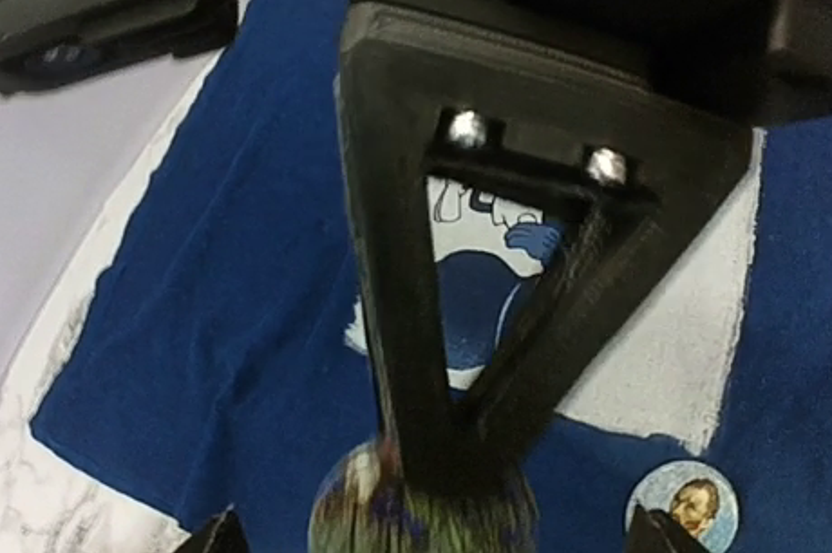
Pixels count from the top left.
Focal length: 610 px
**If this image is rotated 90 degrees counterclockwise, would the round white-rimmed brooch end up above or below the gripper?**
above

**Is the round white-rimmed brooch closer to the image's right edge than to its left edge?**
yes

